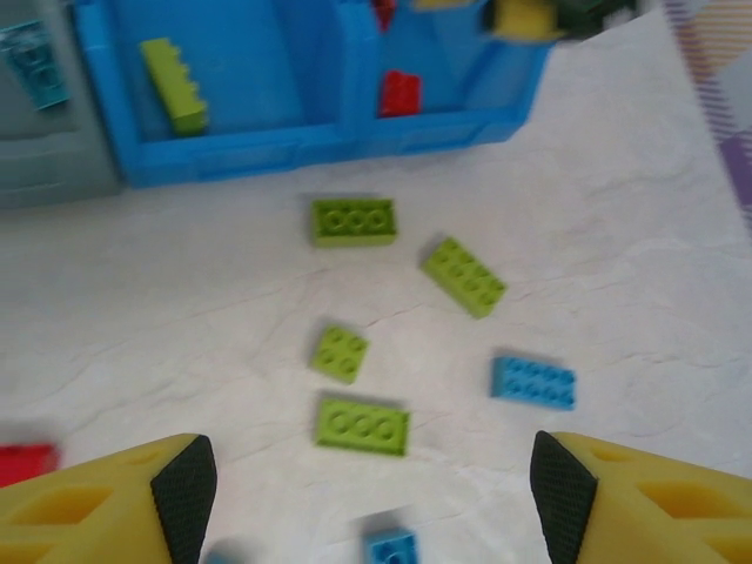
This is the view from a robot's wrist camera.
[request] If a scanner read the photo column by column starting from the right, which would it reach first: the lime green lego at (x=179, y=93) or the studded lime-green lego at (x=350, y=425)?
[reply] the studded lime-green lego
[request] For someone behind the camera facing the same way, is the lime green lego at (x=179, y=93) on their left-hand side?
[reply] yes
